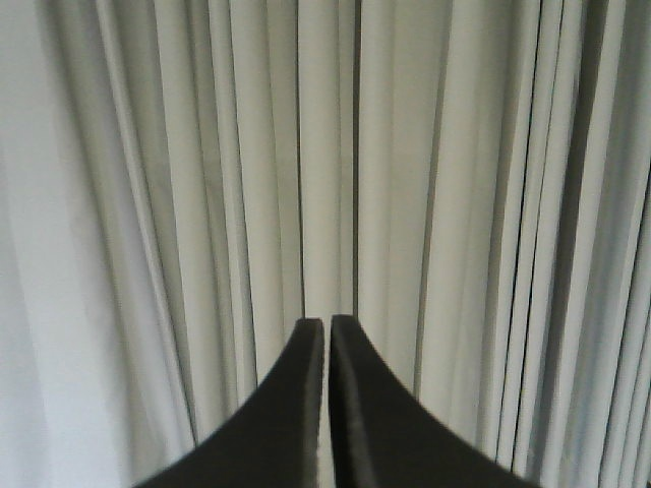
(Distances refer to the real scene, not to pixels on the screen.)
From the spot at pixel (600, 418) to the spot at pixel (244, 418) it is 1.250 m.
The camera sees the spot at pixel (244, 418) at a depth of 0.076 m.
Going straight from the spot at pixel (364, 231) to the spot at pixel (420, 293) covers 0.200 m.
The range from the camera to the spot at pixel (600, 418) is 1.102 m.
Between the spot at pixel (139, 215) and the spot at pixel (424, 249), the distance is 0.558 m.
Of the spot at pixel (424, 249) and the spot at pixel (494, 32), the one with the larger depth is the spot at pixel (424, 249).
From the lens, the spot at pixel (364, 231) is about 0.970 m away.
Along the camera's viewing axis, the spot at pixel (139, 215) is 0.934 m out.
